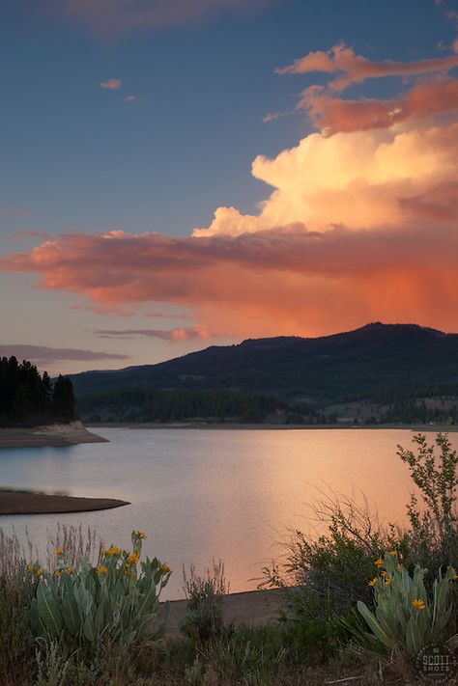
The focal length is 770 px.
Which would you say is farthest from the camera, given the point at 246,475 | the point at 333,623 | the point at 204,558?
the point at 246,475

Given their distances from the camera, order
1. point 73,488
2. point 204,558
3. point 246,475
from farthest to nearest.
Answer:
point 246,475 > point 73,488 > point 204,558

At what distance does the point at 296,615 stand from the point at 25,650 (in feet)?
13.9

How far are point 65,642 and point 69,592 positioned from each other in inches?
23.3

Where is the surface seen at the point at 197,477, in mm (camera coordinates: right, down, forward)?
(-2497, 10680, 61156)

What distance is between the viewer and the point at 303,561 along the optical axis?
465 inches

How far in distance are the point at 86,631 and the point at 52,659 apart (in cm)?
125

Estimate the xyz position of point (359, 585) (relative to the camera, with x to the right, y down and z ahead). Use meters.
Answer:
(1.90, 3.51, 11.14)

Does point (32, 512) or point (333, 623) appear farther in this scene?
point (32, 512)

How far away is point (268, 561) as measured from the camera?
25.5 meters

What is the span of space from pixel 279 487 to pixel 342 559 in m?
42.8

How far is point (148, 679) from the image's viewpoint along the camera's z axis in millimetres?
8391

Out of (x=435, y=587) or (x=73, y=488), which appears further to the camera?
(x=73, y=488)

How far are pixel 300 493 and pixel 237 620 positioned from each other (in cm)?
3614

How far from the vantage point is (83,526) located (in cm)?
3431

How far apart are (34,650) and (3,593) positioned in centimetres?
98

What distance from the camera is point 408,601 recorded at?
8508 mm

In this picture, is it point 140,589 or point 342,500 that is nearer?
point 140,589

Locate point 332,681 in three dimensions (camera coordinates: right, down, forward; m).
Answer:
(1.11, 3.63, 8.23)

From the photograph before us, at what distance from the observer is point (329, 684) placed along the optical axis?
820cm

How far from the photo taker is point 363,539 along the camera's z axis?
1203 cm

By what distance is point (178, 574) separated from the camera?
2369 centimetres

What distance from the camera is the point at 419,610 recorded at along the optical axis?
27.7 ft
